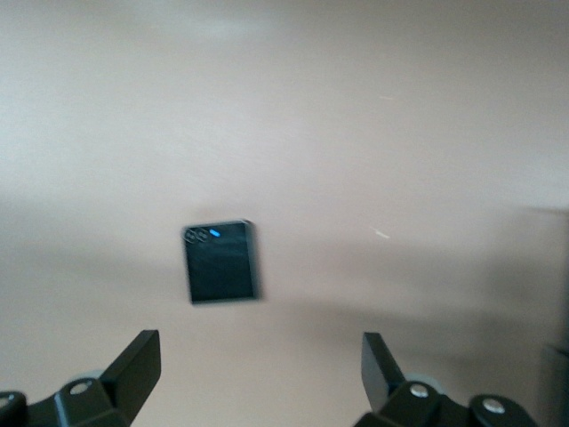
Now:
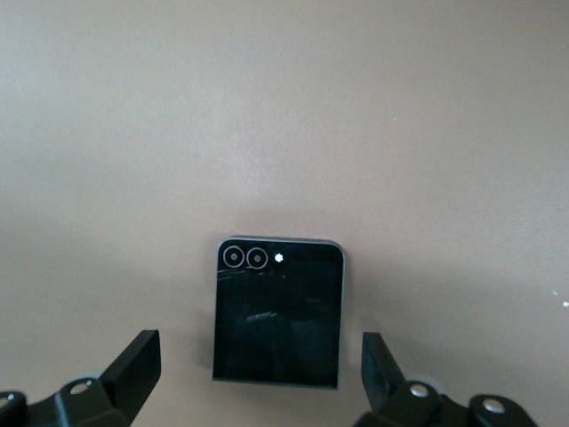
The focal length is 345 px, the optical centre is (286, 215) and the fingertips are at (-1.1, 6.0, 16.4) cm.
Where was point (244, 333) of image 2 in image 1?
[202, 278]
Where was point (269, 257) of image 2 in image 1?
[209, 233]
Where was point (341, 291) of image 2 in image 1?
[247, 244]
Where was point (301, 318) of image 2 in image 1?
[232, 265]
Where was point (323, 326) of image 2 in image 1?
[242, 266]
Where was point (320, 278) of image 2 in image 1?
[238, 242]
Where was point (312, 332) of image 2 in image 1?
[239, 272]
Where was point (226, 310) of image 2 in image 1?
[191, 266]
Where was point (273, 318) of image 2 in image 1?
[217, 267]
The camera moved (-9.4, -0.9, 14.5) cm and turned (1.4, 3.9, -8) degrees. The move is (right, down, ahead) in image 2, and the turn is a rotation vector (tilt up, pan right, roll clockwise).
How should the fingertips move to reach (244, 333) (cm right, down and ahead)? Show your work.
Match in image 1: (202, 278)
Lens distortion: small
Without the rotation = (202, 278) rotated by (-1.4, -3.9, 8) degrees = (167, 274)
Parallax in x = 167 − 244 = -77 px
Pixels from centre = 167 − 286 = -119 px
Depth = (focal length × move right − pixels from centre × move ahead) ÷ parallax = (345 × (-9.4) − (-119) × 14.5) ÷ (-77) = (-3243 − (-1725.5)) ÷ (-77) = -1517.5 ÷ (-77) = 19.7 cm
Right of the camera = (x − centre x) × depth ÷ focal length = (244 − 286) × 19.7 ÷ 345 = -2.4 cm
Down from the camera = (y − centre y) × depth ÷ focal length = (333 − 215) × 19.7 ÷ 345 = 6.7 cm
From the fingertips = (right, down, depth) − fingertips = (-2.4, 6.7, 19.7) − (-1.1, 6.0, 16.4) = (-1.3, 0.7, 3.3) cm
Between the fingers? no
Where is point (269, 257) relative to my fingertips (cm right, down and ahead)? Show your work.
Match in image 1: (209, 233)
Lens distortion: small
Without the rotation = (209, 233) rotated by (-1.4, -3.9, 8) degrees = (181, 229)
Parallax in x = 181 − 269 = -88 px
Pixels from centre = 181 − 286 = -105 px
Depth = (focal length × move right − pixels from centre × move ahead) ÷ parallax = (345 × (-9.4) − (-105) × 14.5) ÷ (-88) = (-3243 − (-1522.5)) ÷ (-88) = -1720.5 ÷ (-88) = 19.6 cm
Right of the camera = (x − centre x) × depth ÷ focal length = (269 − 286) × 19.6 ÷ 345 = -1.0 cm
Down from the camera = (y − centre y) × depth ÷ focal length = (257 − 215) × 19.6 ÷ 345 = 2.4 cm
From the fingertips = (right, down, depth) − fingertips = (-1.0, 2.4, 19.6) − (-1.1, 6.0, 16.4) = (0.1, -3.6, 3.2) cm
Between the fingers? no
